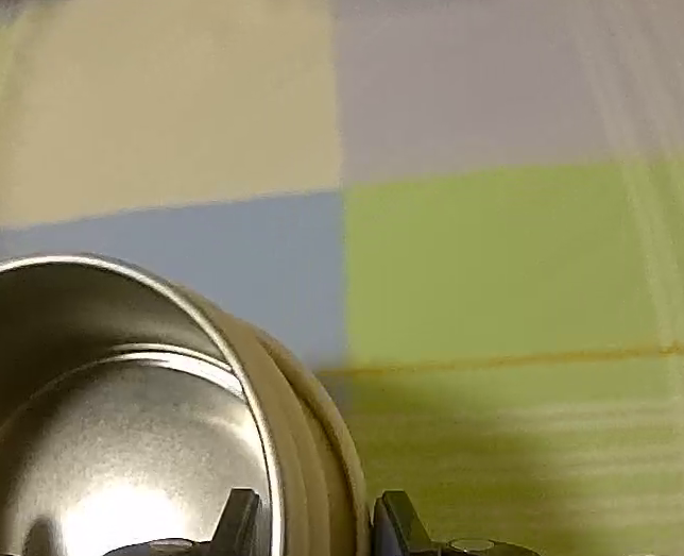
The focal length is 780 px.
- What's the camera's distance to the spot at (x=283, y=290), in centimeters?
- 26.8 centimeters.
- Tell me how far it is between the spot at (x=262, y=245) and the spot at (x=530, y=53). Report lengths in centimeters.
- 12.8 centimeters.
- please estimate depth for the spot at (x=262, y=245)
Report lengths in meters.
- 0.280 meters.
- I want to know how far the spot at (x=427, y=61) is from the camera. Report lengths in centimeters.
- 30.4 centimeters.
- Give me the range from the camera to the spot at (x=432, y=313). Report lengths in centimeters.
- 25.1 centimeters.
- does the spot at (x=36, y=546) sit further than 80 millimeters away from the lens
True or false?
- True.
